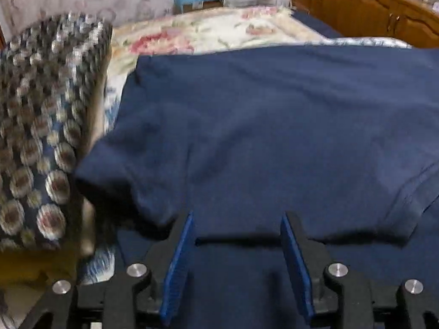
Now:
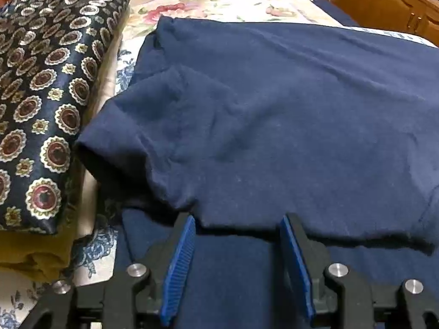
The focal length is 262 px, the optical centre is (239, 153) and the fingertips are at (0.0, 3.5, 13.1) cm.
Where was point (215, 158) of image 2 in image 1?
[193, 181]
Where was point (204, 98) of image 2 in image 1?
[181, 129]
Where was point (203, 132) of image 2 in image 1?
[181, 158]
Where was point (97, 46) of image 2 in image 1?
[84, 92]
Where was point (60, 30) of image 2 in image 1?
[50, 78]
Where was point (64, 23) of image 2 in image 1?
[52, 71]
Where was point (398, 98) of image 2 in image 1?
[365, 105]
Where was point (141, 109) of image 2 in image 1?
[126, 144]
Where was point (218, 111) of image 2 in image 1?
[194, 139]
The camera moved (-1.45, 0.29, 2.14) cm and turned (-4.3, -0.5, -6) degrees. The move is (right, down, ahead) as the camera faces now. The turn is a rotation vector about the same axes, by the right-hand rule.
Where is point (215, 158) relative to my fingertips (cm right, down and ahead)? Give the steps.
In image 1: (193, 181)
Lens distortion: small
With the camera's turn undone = (193, 181) rotated by (4.3, 0.5, 6) degrees = (194, 156)
Parallax in x = 194 - 215 = -21 px
Pixels from centre = 194 - 239 = -45 px
Depth = (focal length · move right - pixels from centre · move ahead) / parallax = (262 · (-1.45) - (-45) · 2.14) / (-21) = (-379.9 - (-96.3)) / (-21) = -283.6 / (-21) = 13.5 cm
Right of the camera = (x - centre x) · depth / focal length = (215 - 239) · 13.5 / 262 = -1.2 cm
Down from the camera = (y - centre y) · depth / focal length = (158 - 153) · 13.5 / 262 = 0.3 cm
From the fingertips = (right, down, depth) - fingertips = (-1.2, 0.3, 13.5) - (0.0, 3.5, 13.1) = (-1.2, -3.2, 0.4) cm
If I closed now, would that point be between the fingertips? no
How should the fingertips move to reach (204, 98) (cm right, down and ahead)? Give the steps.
In image 1: (181, 129)
Lens distortion: small
With the camera's turn undone = (181, 129) rotated by (4.3, 0.5, 6) degrees = (187, 103)
Parallax in x = 187 - 204 = -17 px
Pixels from centre = 187 - 239 = -52 px
Depth = (focal length · move right - pixels from centre · move ahead) / parallax = (262 · (-1.45) - (-52) · 2.14) / (-17) = (-379.9 - (-111.28)) / (-17) = -268.62 / (-17) = 15.8 cm
Right of the camera = (x - centre x) · depth / focal length = (204 - 239) · 15.8 / 262 = -2.1 cm
Down from the camera = (y - centre y) · depth / focal length = (98 - 153) · 15.8 / 262 = -3.3 cm
From the fingertips = (right, down, depth) - fingertips = (-2.1, -3.3, 15.8) - (0.0, 3.5, 13.1) = (-2.1, -6.8, 2.7) cm
If I closed now, would that point be between the fingertips? no
